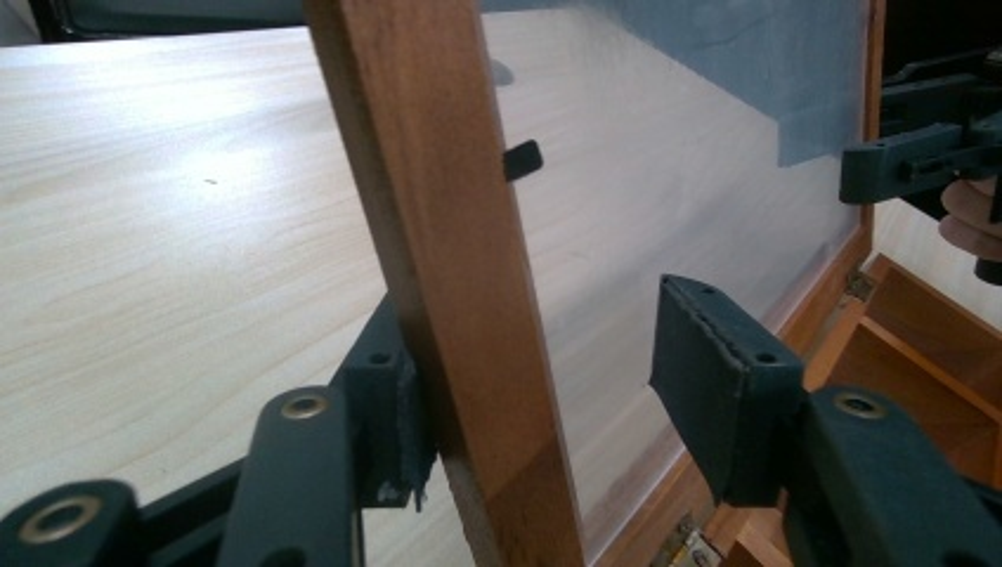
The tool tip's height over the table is 9 centimetres.
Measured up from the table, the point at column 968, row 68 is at 13 centimetres.
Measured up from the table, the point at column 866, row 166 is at 10 centimetres.
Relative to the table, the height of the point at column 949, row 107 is 11 centimetres.
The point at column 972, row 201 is 9 centimetres above the table.
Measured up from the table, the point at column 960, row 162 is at 11 centimetres.
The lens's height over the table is 17 centimetres.
